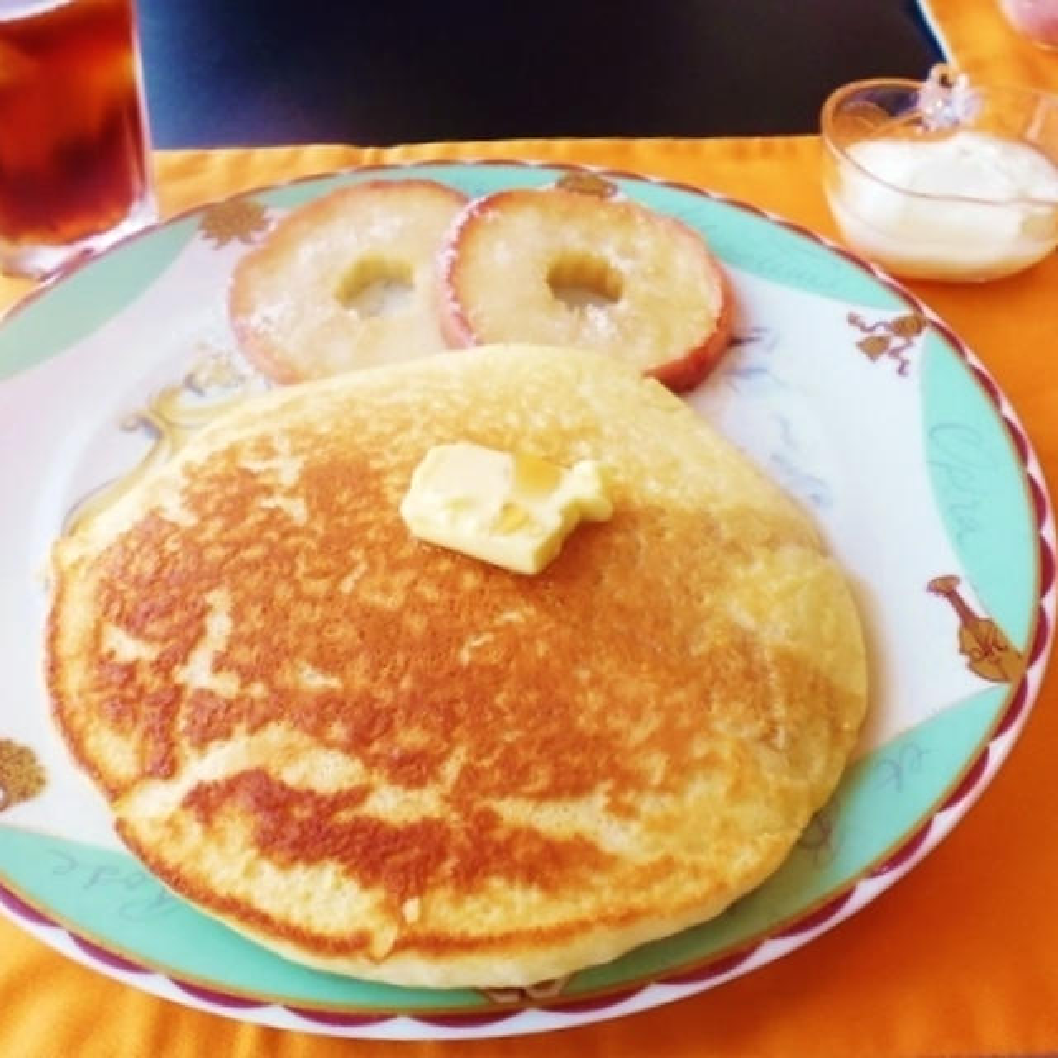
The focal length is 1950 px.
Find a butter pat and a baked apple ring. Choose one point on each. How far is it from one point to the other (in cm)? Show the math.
Butter pat: at (501, 503), depth ≈ 41.0 cm
Baked apple ring: at (586, 280), depth ≈ 51.5 cm
Gap across the image ≈ 6.4 cm
Depth gap = 51.5 - 41.0 = 10.5 cm
Straight-line distance = sqrt(gap across the image^2 + depth gap^2) = sqrt(6.4^2 + 10.5^2) = 12.3 cm
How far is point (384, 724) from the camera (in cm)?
39.0
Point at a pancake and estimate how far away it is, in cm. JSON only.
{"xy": [458, 676], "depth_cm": 39.6}
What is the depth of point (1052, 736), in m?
0.425
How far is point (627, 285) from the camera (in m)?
0.501
